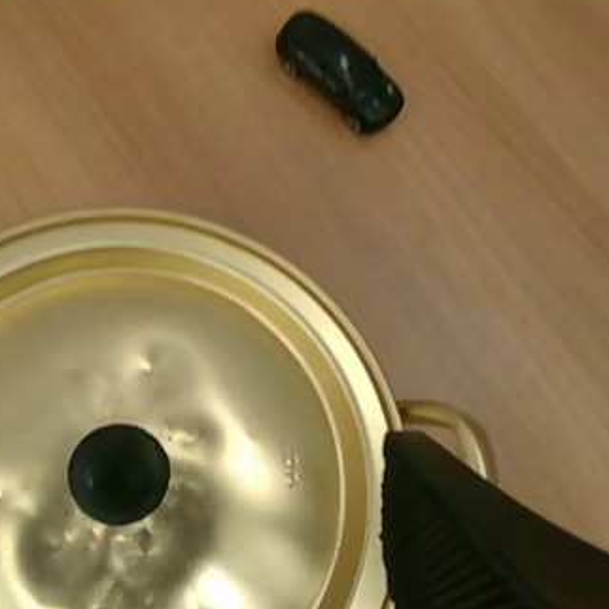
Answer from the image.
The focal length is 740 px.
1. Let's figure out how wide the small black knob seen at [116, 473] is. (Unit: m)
About 0.026 m.
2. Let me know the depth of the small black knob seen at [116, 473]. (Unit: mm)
About 186 mm.
